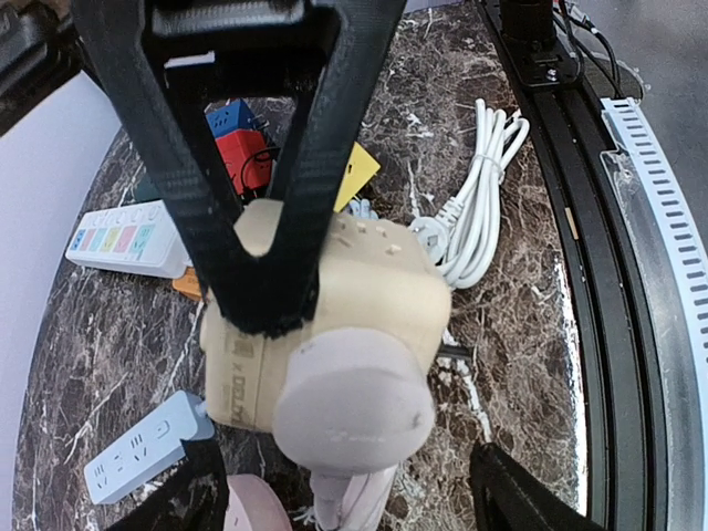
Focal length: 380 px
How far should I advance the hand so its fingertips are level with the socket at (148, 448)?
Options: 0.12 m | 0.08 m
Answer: 0.12 m
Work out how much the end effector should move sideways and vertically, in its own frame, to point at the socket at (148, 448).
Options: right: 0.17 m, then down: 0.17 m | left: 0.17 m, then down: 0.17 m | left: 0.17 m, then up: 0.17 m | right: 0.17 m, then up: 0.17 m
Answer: left: 0.17 m, then down: 0.17 m
